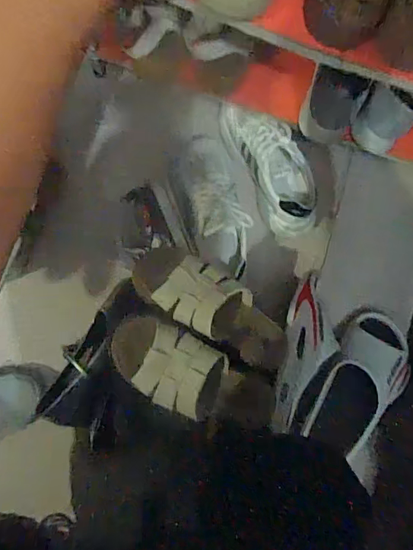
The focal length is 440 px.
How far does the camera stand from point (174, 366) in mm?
542

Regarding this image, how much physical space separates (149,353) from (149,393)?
5.2 centimetres

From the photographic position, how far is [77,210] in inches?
28.70

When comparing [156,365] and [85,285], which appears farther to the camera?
[85,285]

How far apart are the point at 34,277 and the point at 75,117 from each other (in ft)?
0.88

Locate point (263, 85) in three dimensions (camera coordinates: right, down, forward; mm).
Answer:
(94, -313, 719)

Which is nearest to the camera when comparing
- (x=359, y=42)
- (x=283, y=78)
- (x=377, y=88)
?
(x=359, y=42)

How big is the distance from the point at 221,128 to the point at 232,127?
3.7 centimetres

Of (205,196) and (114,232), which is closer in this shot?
(205,196)

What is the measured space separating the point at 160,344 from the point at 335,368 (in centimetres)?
29.3

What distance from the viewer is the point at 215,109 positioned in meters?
0.74

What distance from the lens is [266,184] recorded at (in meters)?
0.67

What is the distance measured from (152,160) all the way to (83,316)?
0.30 metres

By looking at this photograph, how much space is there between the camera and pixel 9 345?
710mm

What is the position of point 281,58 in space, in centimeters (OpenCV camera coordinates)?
(11.9, -34.3, 69.3)

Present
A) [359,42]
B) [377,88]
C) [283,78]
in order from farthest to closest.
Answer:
[283,78], [377,88], [359,42]

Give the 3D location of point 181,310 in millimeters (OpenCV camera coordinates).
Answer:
(-33, 46, 569)

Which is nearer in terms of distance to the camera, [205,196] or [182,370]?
[182,370]

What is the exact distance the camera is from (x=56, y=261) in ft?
2.39

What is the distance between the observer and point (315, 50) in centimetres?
50.9

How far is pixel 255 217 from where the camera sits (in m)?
0.76

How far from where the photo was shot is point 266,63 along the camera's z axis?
0.70 m

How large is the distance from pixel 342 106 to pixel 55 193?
18.47 inches
